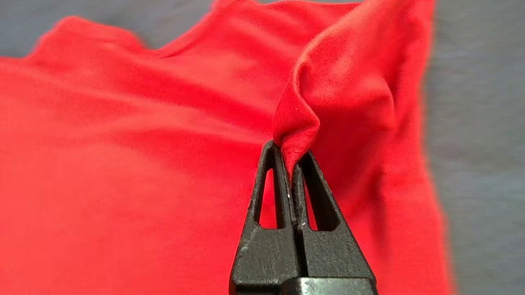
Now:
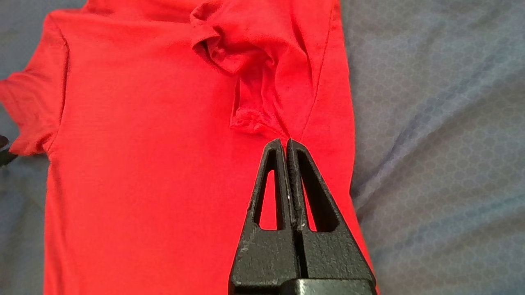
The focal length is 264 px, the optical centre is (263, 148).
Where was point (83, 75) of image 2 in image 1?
[1, 153]
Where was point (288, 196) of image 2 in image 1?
on the gripper
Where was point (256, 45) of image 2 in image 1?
hidden
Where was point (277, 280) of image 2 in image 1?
on the gripper
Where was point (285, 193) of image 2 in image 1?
on the gripper
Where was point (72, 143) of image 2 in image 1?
out of view
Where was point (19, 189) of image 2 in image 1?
out of view
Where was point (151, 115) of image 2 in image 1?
[95, 233]
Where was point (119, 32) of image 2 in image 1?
[70, 100]
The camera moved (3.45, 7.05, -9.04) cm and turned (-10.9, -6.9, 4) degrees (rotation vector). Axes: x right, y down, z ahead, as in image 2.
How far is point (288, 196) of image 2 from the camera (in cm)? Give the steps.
Same point in image 1: it moves with the camera, so can't triangulate
Depth ≈ 9.2 cm
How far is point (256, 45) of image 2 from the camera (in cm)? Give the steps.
Same point in image 1: hidden, so can't triangulate
Depth ≈ 23.5 cm
